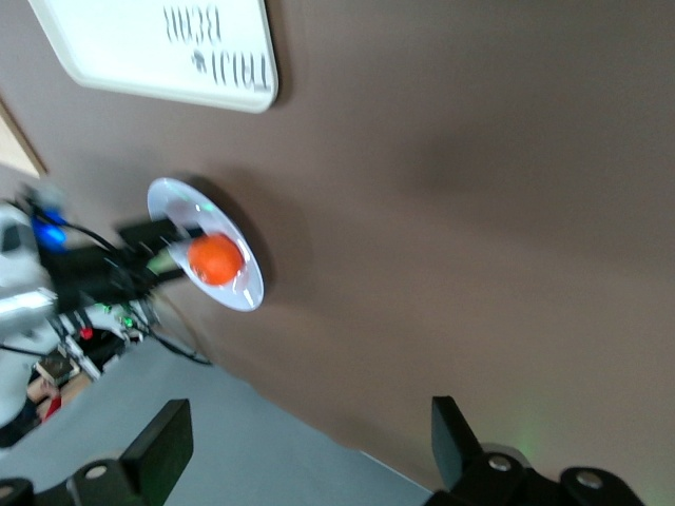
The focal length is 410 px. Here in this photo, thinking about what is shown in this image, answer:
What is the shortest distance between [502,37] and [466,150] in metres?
0.077

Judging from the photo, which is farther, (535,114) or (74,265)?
(74,265)

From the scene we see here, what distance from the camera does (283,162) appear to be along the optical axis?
0.420m

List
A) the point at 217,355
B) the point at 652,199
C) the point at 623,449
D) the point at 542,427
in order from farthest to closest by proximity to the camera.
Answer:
the point at 217,355 → the point at 542,427 → the point at 623,449 → the point at 652,199

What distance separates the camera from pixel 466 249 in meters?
0.349

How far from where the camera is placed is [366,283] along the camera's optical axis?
0.457 metres

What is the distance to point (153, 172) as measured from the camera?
595mm

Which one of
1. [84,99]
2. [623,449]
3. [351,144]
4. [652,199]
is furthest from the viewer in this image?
[84,99]

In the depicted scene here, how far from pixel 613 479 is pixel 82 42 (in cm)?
63.8

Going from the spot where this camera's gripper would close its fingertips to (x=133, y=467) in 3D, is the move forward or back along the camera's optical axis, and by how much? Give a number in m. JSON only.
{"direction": "back", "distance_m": 0.052}

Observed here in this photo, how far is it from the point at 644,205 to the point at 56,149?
35.42 inches

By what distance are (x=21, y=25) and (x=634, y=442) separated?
34.80 inches

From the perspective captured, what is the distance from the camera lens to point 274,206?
47.2 cm

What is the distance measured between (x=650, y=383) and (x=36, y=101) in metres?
0.920

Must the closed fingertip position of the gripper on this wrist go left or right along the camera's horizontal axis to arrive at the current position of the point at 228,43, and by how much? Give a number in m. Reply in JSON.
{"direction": "left", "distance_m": 0.090}

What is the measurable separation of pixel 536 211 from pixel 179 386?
3.497 ft

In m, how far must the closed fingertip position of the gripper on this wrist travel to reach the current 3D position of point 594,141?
0.225

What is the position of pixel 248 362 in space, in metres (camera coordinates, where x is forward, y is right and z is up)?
(0.836, -0.188, -0.220)

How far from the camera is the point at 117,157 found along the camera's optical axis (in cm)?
63.3

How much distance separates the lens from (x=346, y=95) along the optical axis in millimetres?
328

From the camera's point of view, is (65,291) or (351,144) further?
(65,291)

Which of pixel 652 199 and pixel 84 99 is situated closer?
pixel 652 199

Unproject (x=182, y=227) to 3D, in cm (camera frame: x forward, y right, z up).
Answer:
(57.1, -22.0, 3.9)

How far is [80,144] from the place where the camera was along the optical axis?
0.686 meters

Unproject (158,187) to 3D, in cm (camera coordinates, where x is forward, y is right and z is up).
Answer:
(53.4, -23.8, 8.9)

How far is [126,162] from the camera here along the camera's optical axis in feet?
2.054

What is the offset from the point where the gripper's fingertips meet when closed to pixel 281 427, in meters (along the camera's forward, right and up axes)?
(0.742, -0.121, -0.326)
